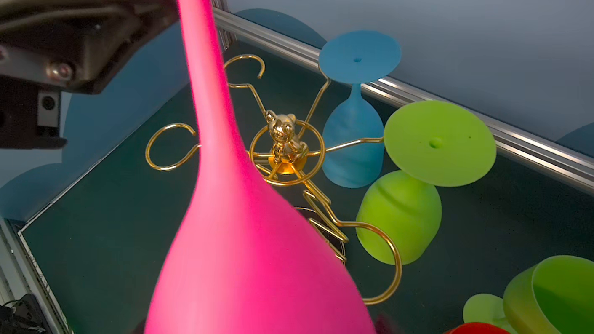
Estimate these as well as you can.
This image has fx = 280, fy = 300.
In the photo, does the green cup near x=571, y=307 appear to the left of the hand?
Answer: No.
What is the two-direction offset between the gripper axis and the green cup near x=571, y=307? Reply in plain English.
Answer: To center the green cup near x=571, y=307 on the tool axis, the gripper moves 34.3 centimetres to the right and 17.8 centimetres down.
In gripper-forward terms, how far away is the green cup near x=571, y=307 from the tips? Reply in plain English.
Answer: In the gripper's forward direction, the gap from the tips to the green cup near x=571, y=307 measures 14.7 centimetres.
